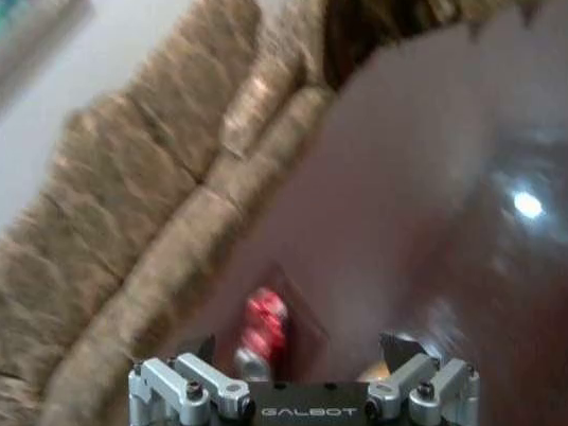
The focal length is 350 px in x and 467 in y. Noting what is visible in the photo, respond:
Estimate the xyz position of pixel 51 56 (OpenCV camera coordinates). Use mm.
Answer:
(-1234, -621, 1821)

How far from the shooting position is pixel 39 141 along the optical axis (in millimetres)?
1829

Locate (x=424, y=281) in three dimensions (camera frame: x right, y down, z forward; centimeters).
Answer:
(17.9, 6.6, 43.9)

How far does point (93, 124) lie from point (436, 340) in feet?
5.848

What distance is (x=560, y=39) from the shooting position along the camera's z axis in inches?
20.96

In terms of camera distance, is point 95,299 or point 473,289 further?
point 95,299

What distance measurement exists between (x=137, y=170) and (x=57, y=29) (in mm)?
737

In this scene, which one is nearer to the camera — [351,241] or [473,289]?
[473,289]

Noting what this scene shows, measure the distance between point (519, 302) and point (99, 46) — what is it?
2146 mm

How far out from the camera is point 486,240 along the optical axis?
1.351 ft

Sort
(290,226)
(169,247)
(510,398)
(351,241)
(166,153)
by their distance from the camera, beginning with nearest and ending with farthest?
(510,398)
(351,241)
(290,226)
(169,247)
(166,153)

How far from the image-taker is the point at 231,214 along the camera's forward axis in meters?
1.311

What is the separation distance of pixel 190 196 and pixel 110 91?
27.15 inches

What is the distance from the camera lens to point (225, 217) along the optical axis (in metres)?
1.309

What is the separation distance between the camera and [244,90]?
165.0cm

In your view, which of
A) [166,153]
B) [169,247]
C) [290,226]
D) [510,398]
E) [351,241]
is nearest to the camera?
[510,398]

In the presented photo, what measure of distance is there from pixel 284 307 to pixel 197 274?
0.739 metres

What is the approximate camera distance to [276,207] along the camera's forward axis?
0.903 meters

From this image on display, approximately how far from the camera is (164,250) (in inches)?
58.67

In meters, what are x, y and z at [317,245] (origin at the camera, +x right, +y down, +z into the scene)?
(0.064, 0.047, 0.665)

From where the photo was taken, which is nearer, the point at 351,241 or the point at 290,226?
the point at 351,241

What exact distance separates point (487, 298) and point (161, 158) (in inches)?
65.18

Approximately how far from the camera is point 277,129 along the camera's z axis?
143.0 centimetres
